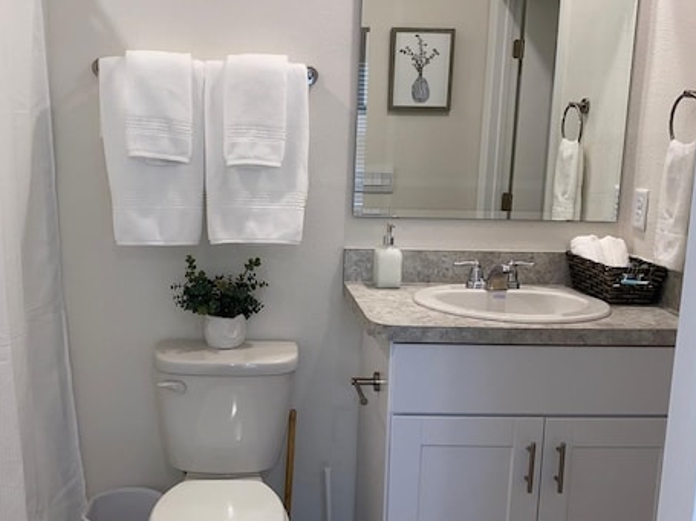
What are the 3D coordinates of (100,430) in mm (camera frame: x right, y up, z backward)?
(-778, -534, -2279)

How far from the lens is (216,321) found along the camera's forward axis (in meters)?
2.12

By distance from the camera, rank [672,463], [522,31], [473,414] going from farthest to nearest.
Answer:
[522,31], [473,414], [672,463]

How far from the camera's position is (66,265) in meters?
2.18

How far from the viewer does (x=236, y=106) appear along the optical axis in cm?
198

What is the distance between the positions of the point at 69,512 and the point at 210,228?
3.29 feet

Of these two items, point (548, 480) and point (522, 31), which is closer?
point (548, 480)

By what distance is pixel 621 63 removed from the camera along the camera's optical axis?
2.26 metres

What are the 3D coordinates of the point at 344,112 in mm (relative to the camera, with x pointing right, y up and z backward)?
(-10, 439, -2204)

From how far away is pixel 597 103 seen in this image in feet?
7.47

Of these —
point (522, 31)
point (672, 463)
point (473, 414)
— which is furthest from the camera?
point (522, 31)

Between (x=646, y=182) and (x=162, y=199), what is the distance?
4.54ft

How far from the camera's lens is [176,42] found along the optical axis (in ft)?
6.94

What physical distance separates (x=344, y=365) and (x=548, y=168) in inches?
34.1

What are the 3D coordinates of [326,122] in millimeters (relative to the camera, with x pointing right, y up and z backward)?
(-65, 408, -2204)

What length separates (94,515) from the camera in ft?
7.33

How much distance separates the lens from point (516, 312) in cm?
216

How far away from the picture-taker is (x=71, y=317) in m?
2.20

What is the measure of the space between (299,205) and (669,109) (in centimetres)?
105

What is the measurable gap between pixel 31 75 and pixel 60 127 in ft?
0.63

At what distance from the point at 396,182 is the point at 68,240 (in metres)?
1.00

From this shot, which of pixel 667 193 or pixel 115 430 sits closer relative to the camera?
pixel 667 193

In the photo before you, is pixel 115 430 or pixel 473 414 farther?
pixel 115 430
